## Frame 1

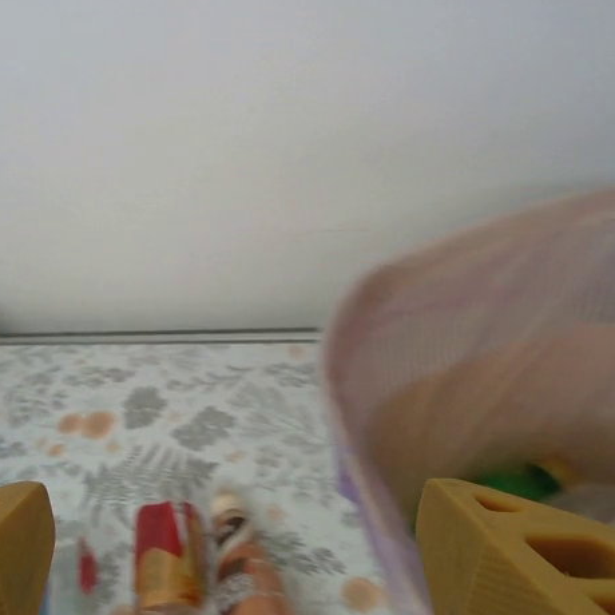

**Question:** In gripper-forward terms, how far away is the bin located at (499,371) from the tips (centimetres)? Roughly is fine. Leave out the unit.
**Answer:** 24

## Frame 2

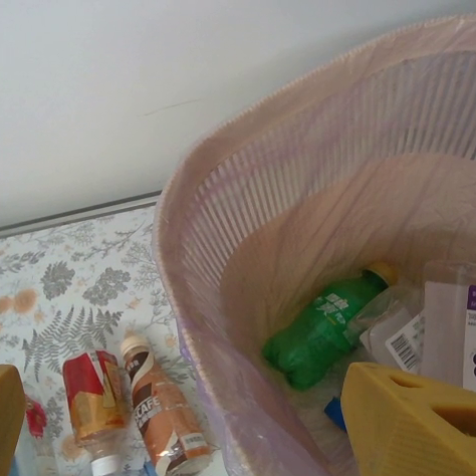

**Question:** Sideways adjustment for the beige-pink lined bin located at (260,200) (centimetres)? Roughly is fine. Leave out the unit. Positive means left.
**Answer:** -6

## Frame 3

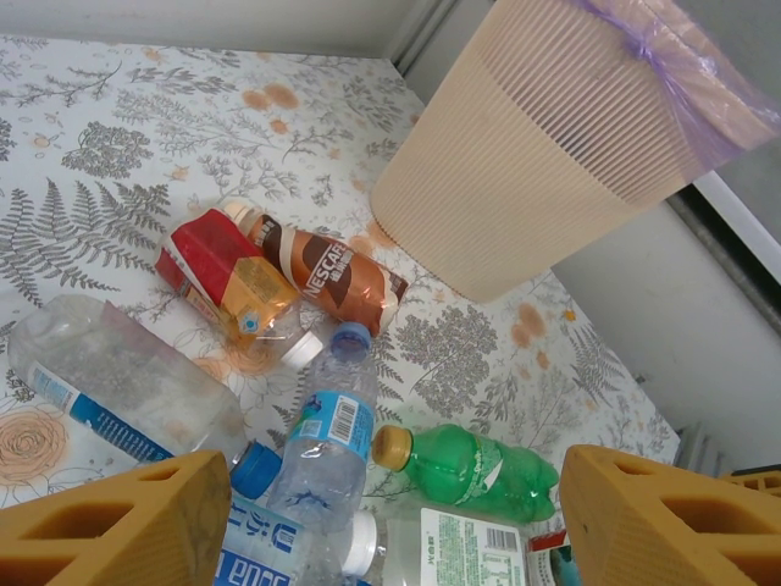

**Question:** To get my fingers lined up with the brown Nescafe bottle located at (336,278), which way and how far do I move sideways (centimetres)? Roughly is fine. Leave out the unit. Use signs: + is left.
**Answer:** +4

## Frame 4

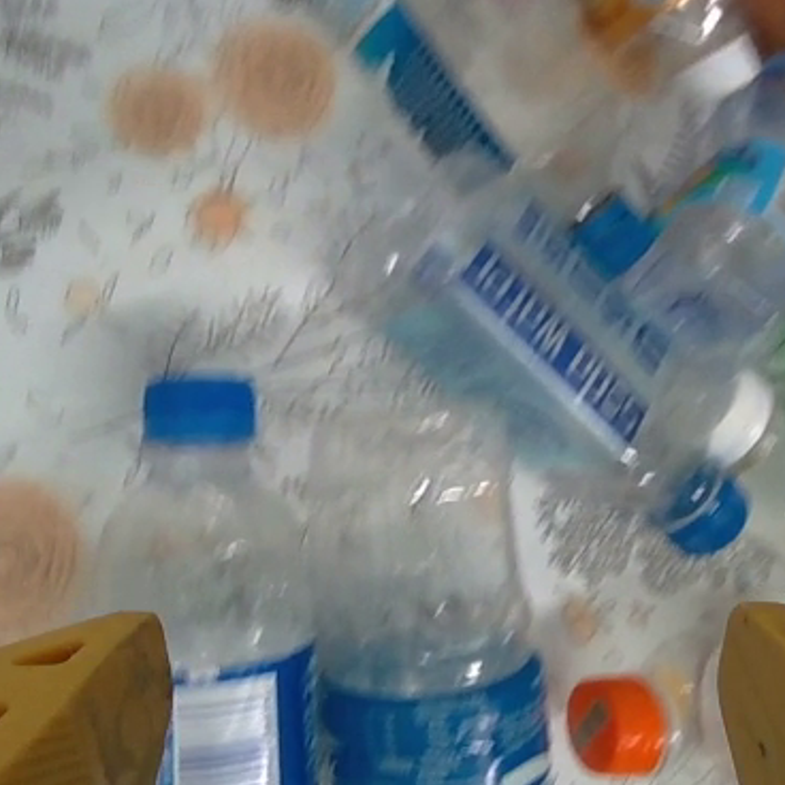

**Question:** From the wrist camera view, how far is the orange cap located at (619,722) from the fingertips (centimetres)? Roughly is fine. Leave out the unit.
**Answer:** 19

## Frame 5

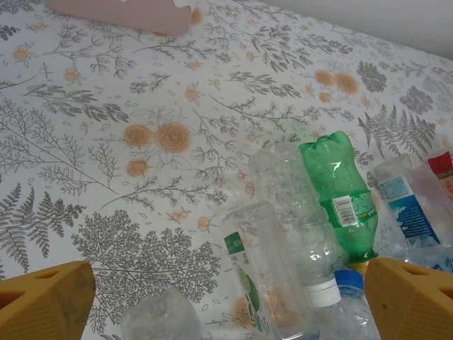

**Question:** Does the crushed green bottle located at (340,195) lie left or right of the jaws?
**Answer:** right

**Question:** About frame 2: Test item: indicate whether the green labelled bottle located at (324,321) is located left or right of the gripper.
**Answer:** right

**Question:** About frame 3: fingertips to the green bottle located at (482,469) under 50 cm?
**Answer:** Yes.

